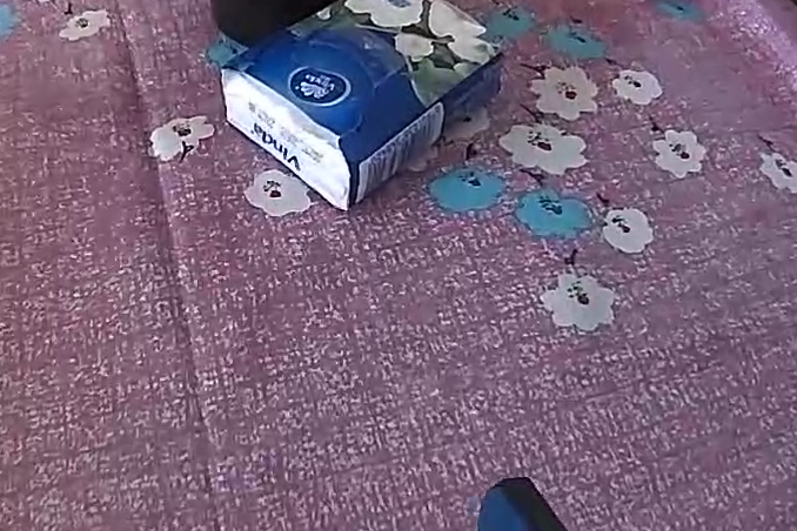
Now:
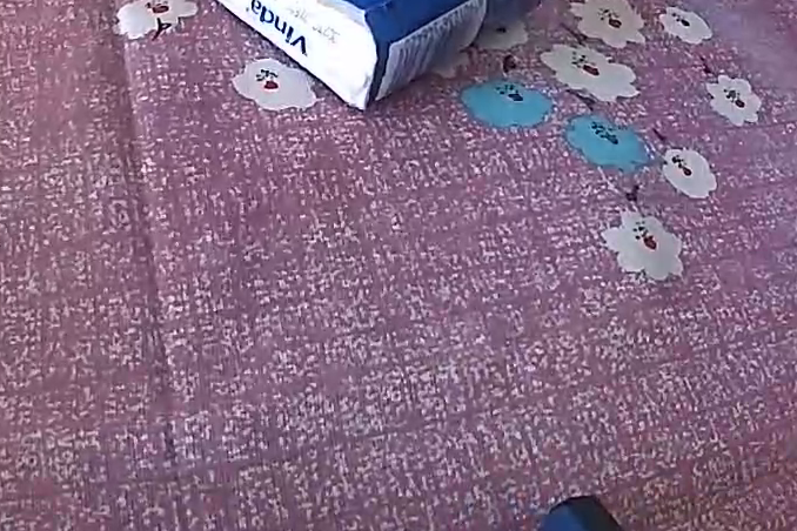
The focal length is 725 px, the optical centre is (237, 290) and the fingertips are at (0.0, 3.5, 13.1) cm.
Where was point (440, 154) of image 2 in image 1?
[409, 242]
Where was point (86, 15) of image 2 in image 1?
[125, 141]
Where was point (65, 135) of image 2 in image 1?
[118, 249]
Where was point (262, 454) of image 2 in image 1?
[273, 485]
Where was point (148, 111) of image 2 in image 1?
[181, 224]
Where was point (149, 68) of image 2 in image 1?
[179, 187]
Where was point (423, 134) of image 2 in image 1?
[396, 226]
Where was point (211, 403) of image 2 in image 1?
[235, 451]
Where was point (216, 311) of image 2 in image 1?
[238, 383]
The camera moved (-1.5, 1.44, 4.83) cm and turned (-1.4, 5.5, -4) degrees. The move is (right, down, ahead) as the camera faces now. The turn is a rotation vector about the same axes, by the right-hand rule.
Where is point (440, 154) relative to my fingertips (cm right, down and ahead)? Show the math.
In image 1: (409, 242)
Lens distortion: small
Without the rotation = (409, 242) rotated by (1.4, -5.5, 4) degrees = (341, 235)
Shift in x = 341 − 440 = -99 px
Pixels from centre = 341 − 237 = 104 px
Depth = (focal length × move right − pixels from centre × move ahead) ÷ shift = (725 × (-1.5) − 104 × 4.83) ÷ (-99) = (-1087.5 − 502.32) ÷ (-99) = -1589.82 ÷ (-99) = 16.1 cm
Right of the camera ≈ 4.7 cm
Down from the camera ≈ -3.1 cm
Offset = (right, down, depth) − fingertips = (4.7, -3.1, 16.1) − (0.0, 3.5, 13.1) = (4.7, -6.6, 3.0) cm
Would the fingertips close on that exact spot? no
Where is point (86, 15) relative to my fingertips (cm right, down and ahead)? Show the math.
In image 1: (125, 141)
Lens distortion: too large to triangulate
Depth by eye ≈ 17.8 cm
Right of the camera ≈ -4.0 cm
Down from the camera ≈ -7.2 cm
Offset = (right, down, depth) − fingertips = (-4.0, -7.2, 17.8) − (0.0, 3.5, 13.1) = (-4.0, -10.7, 4.7) cm
Would the fingertips close on that exact spot? no
